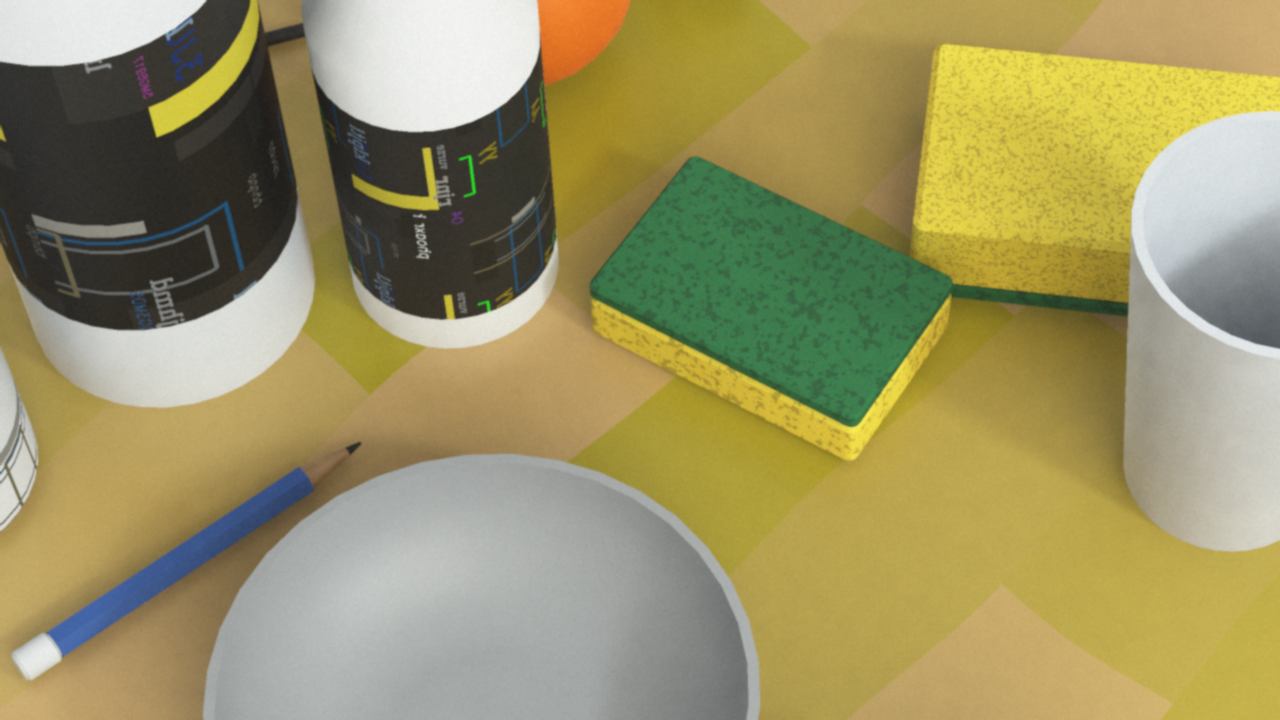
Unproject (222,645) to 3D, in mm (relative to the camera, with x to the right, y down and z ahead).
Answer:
(-111, 76, 694)

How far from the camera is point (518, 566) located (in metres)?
0.736

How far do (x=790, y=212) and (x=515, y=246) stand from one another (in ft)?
0.283

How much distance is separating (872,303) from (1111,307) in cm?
7.7

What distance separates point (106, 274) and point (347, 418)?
0.296 feet

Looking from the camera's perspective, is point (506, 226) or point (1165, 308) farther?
point (506, 226)

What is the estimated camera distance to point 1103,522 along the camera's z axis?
753mm

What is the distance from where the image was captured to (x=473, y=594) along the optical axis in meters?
0.736

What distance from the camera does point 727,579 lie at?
0.702 metres

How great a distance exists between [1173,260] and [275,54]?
12.31 inches

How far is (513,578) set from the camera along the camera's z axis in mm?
737

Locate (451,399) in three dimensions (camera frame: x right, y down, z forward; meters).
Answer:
(-0.057, 0.012, 0.783)

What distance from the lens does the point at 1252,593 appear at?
739 millimetres

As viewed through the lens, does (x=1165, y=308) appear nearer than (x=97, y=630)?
Yes

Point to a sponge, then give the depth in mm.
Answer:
(771, 306), 770 mm

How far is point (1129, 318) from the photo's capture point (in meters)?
0.701

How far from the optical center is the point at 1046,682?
0.724 metres

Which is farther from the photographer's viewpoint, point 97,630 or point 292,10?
point 292,10
